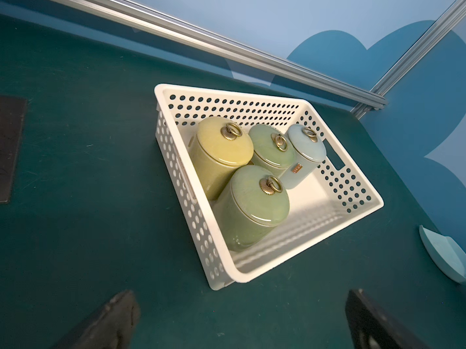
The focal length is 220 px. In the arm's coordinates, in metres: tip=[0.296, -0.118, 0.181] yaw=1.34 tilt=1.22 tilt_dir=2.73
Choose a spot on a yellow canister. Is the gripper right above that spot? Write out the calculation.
Yellow canister: at (221, 146)
Where the gripper would land: (165, 336)
Offset right in the image: about 0.012 m
Offset up in the image: about 0.164 m
Image right, in the arm's axes = (cos(yaw), sin(yaw)) = (cos(1.34), sin(1.34)) = (0.229, 0.973)
Image up, in the arm's axes = (-sin(yaw), cos(yaw)) = (-0.973, 0.229)
Move = offset right * image right + offset up * image up = 0.012 * (0.229, 0.973) + 0.164 * (-0.973, 0.229) = (-0.157, 0.049) m
Target = tip + move = (0.296, -0.118) + (-0.157, 0.049) = (0.139, -0.069) m
Distance to move = sqrt((-0.157)^2 + 0.049^2) = 0.164 m
Lined up (within 0.02 m)? 0.164 >= 0.02, so no
